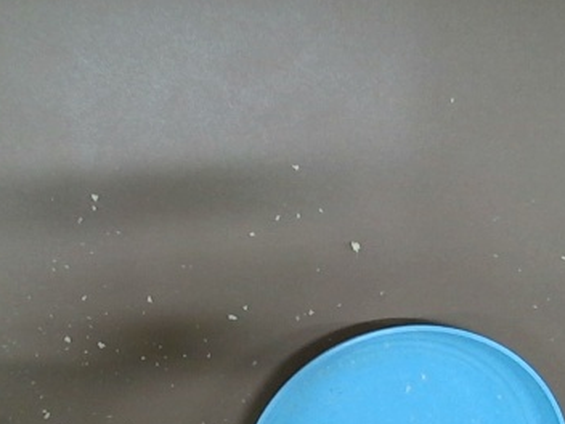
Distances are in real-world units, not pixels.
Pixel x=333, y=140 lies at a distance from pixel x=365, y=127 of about 1.9 cm.
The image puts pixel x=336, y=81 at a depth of 34.9 cm.
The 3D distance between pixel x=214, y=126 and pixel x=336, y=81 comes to 7.2 cm.
